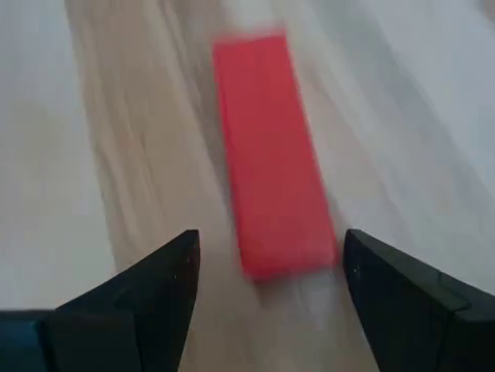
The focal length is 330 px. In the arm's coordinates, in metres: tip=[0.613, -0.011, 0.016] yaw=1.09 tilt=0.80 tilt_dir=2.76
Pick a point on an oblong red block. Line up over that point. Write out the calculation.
Oblong red block: at (275, 154)
Going straight down, the gripper lands at: (271, 244)
Error right in the image ≈ 0.003 m
Error up in the image ≈ 0.031 m
Image right, in the arm's axes = (cos(yaw), sin(yaw)) = (cos(1.09), sin(1.09)) = (0.462, 0.887)
Image up, in the arm's axes = (-sin(yaw), cos(yaw)) = (-0.887, 0.462)
Move = error right × image right + error up × image up = 0.003 × (0.462, 0.887) + 0.031 × (-0.887, 0.462) = (-0.026, 0.017) m
New position = tip + move = (0.613, -0.011) + (-0.026, 0.017) = (0.587, 0.006) m
Distance to move = √((-0.026)² + 0.017²) = 0.031 m
Lined up already (within 0.02 m)? 0.031 ≥ 0.02, so no
